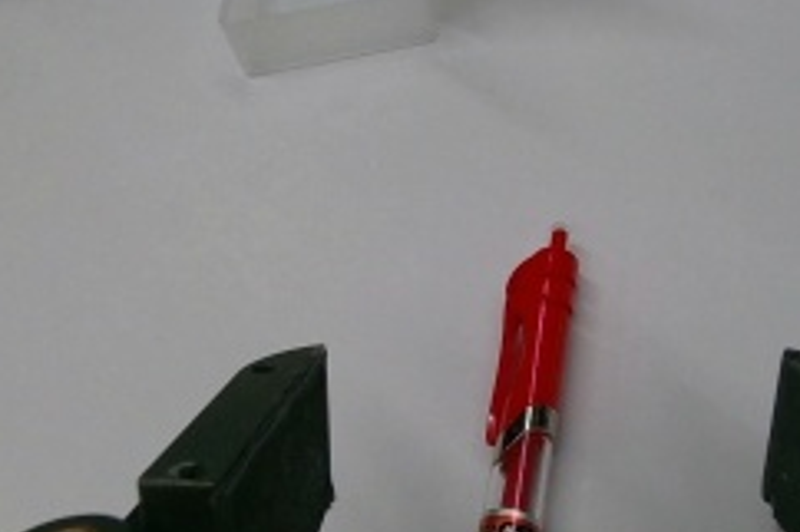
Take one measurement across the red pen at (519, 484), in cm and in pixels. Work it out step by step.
Physical span ≈ 1.1 cm
Edges: (489, 480), (544, 488)
Span in the image = sqrt((544 - 489)^2 + (488 - 480)^2) = 56 px
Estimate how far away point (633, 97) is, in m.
0.215
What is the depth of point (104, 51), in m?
0.276
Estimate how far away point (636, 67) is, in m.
0.224
